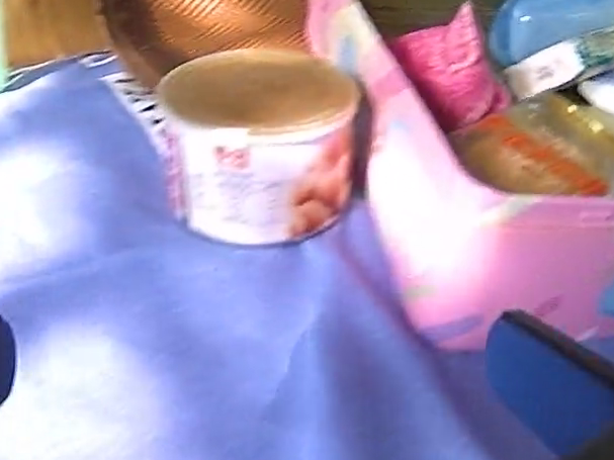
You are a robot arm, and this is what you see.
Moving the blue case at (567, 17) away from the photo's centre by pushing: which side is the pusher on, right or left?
left
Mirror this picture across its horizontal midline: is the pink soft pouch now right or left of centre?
right
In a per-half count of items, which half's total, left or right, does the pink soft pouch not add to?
left
